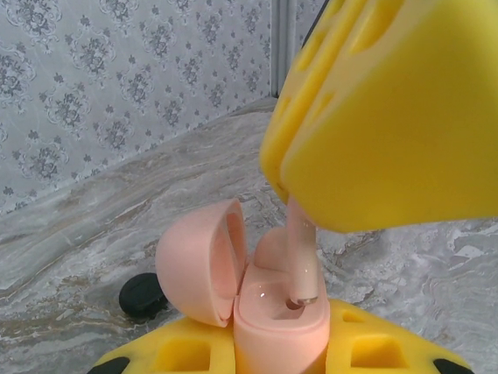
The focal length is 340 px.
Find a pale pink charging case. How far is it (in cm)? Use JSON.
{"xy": [279, 351], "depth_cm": 6.3}
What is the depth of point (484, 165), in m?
0.042
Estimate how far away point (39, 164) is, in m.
0.498
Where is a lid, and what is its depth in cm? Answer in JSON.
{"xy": [200, 259], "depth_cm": 6.4}
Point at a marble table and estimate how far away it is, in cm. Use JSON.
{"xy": [480, 272], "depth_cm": 39.5}
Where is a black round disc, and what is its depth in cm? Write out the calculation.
Location: (143, 294)
Opposite edges: (132, 277), (149, 317)
Size in pixels = √((149 - 132)² + (317 - 277)²) = 43 px
Physical size ≈ 4.6 cm
Depth = focal length × physical size / size in pixels = 340 × 4.6 / 43 = 36.4 cm
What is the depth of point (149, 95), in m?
0.599
